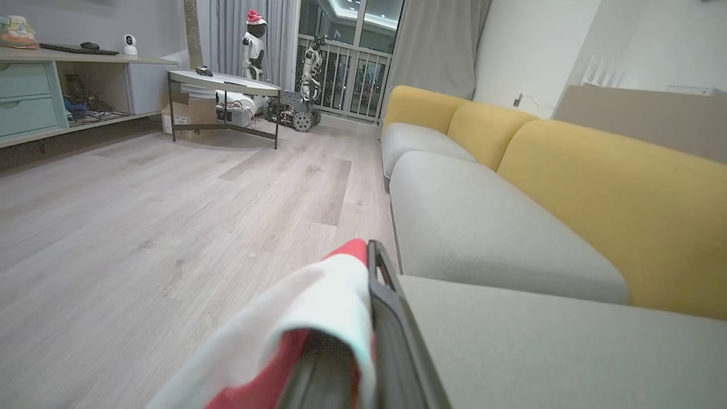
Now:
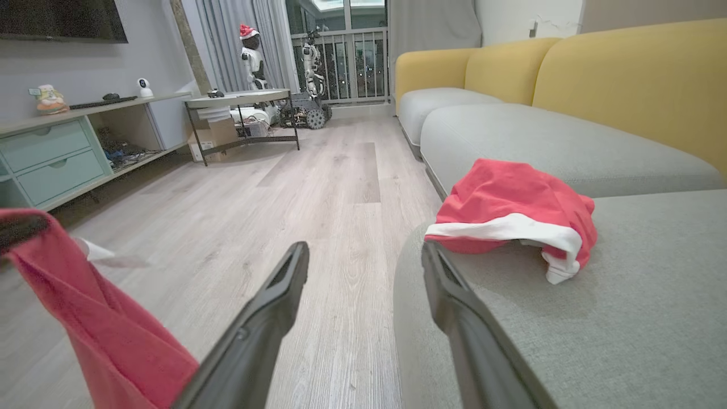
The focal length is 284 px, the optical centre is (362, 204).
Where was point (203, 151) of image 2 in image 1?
[175, 125]
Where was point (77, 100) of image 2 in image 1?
[51, 39]
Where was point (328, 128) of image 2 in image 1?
[312, 133]
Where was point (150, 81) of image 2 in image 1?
[138, 40]
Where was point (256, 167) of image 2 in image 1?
[226, 156]
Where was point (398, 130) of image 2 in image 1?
[378, 155]
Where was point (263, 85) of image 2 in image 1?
[258, 74]
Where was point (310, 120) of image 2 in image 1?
[297, 122]
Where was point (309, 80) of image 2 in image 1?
[304, 83]
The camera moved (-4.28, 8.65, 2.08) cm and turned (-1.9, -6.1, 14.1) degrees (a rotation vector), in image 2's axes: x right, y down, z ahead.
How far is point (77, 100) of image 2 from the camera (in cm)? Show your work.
Match in image 1: (51, 39)
Lens distortion: too large to triangulate
Depth ≈ 176.2 cm
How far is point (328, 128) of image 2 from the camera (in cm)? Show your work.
Match in image 1: (312, 133)
Lens distortion: small
With the camera's turn undone = (312, 133) rotated by (1.9, 6.1, -14.1) degrees = (325, 135)
Shift in y = 135 - 128 = 7 px, too small to triangulate
Depth ≈ 329.5 cm
